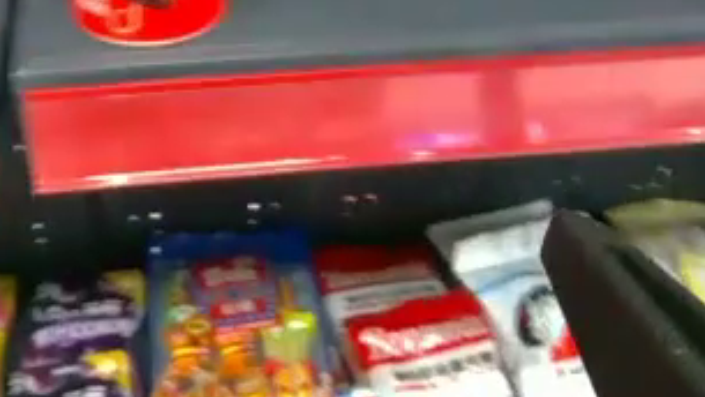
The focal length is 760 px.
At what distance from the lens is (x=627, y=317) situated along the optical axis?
0.114 metres

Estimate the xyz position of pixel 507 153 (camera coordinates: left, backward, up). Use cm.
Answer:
(-6.2, -33.3, 1.8)

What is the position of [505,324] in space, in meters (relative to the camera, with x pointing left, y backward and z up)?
(-0.133, -0.699, -0.113)

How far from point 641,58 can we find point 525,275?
0.417 m

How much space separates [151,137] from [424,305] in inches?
17.85

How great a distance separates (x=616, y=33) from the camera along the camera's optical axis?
0.339 m

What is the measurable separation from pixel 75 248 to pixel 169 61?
0.477 m

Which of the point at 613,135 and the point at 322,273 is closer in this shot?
the point at 613,135

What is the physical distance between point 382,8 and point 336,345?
15.76 inches

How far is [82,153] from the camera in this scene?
0.922 feet

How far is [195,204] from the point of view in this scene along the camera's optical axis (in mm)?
740

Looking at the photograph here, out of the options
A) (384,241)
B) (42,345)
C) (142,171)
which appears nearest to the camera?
(142,171)

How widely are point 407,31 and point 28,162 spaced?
162 mm

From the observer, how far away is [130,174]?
0.947 ft

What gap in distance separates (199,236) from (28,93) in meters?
0.471

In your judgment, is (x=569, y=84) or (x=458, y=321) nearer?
(x=569, y=84)

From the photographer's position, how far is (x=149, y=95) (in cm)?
28.3

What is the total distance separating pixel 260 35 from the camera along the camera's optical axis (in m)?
0.313

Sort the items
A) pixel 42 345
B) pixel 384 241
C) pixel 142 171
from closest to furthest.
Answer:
1. pixel 142 171
2. pixel 42 345
3. pixel 384 241

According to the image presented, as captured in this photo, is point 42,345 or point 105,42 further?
point 42,345

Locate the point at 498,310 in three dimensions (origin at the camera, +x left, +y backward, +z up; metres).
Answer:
(-0.128, -0.706, -0.102)

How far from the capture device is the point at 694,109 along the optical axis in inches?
13.92

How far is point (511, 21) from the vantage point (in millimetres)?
338
